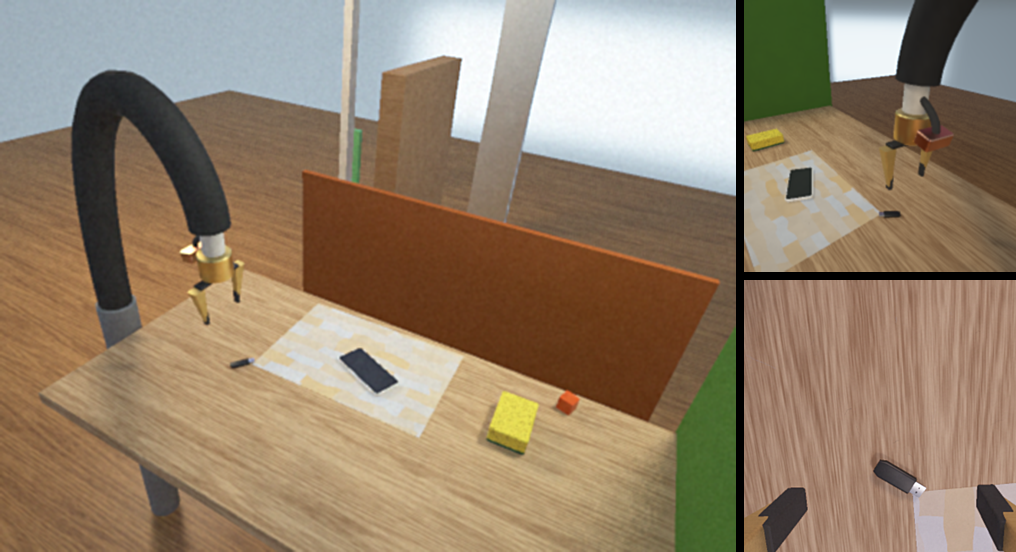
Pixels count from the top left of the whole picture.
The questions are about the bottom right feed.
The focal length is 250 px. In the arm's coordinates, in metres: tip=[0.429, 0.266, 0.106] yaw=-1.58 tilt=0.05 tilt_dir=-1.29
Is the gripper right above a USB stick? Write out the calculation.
USB stick: at (898, 478)
Going straight down, the gripper lands at: (895, 436)
Gap right in the picture ≈ 0.001 m
Gap up in the picture ≈ -0.038 m
Picture right, in the arm's axes = (cos(yaw), sin(yaw)) = (cos(-1.58), sin(-1.58)) = (-0.009, -1.000)
Picture up, in the arm's axes = (-sin(yaw), cos(yaw)) = (1.000, -0.009)
Move = gap right × picture right + gap up × picture up = 0.001 × (-0.009, -1.000) + (-0.038) × (1.000, -0.009) = (-0.038, -0.001) m
New position = tip + move = (0.429, 0.266) + (-0.038, -0.001) = (0.391, 0.265) m
Distance to move = √((-0.038)² + (-0.001)²) = 0.038 m
Lined up (within 0.02 m)? 0.038 ≥ 0.02, so no
